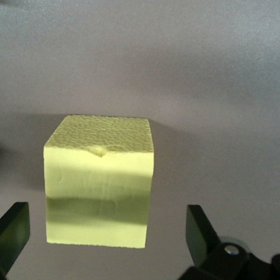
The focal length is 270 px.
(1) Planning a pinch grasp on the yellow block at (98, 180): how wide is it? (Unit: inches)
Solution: 2.3 inches.
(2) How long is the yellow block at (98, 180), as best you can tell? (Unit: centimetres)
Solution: 8.2 centimetres.
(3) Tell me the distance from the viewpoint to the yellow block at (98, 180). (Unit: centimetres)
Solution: 14.4 centimetres.
